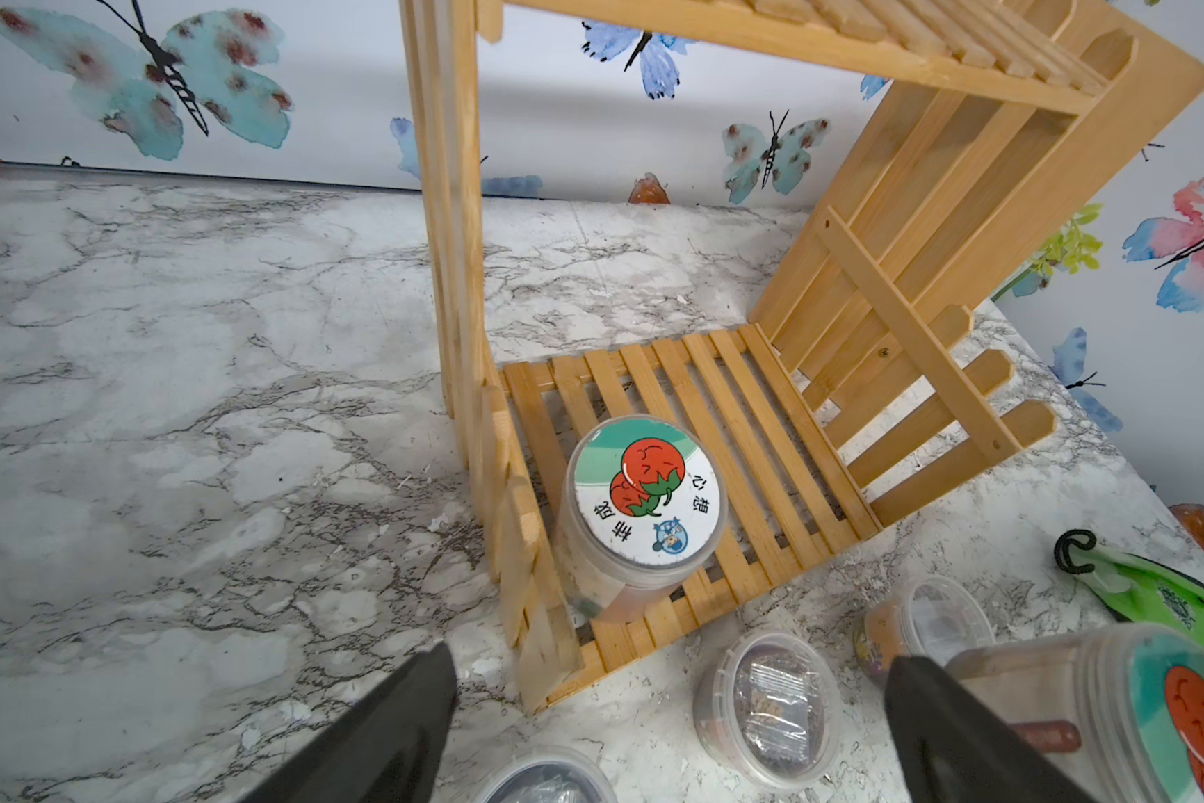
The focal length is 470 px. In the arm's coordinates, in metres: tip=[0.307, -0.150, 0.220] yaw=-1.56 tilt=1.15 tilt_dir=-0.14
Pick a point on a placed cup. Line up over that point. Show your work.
Placed cup: at (767, 696)
Going straight down, the gripper lands at: (551, 751)
Error right in the picture ~ 0.101 m
Error up in the picture ~ 0.021 m
Picture right, in the arm's axes = (cos(yaw), sin(yaw)) = (cos(-1.56), sin(-1.56)) = (0.011, -1.000)
Picture up, in the arm's axes = (-sin(yaw), cos(yaw)) = (1.000, 0.011)
Move = error right * picture right + error up * picture up = 0.101 * (0.011, -1.000) + 0.021 * (1.000, 0.011) = (0.022, -0.101) m
New position = tip + move = (0.307, -0.150) + (0.022, -0.101) = (0.329, -0.251) m
Distance to move = sqrt(0.022**2 + (-0.101)**2) = 0.103 m
Lined up before the move (within 0.02 m)? 0.103 >= 0.02, so no
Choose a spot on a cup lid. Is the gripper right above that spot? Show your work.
Cup lid: at (651, 503)
Going straight down, the gripper lands at: (551, 751)
Error right in the picture ~ 0.023 m
Error up in the picture ~ 0.088 m
Picture right, in the arm's axes = (cos(yaw), sin(yaw)) = (cos(-1.56), sin(-1.56)) = (0.011, -1.000)
Picture up, in the arm's axes = (-sin(yaw), cos(yaw)) = (1.000, 0.011)
Move = error right * picture right + error up * picture up = 0.023 * (0.011, -1.000) + 0.088 * (1.000, 0.011) = (0.088, -0.022) m
New position = tip + move = (0.307, -0.150) + (0.088, -0.022) = (0.395, -0.172) m
Distance to move = sqrt(0.088**2 + (-0.022)**2) = 0.091 m
Lined up (within 0.02 m)? 0.091 >= 0.02, so no
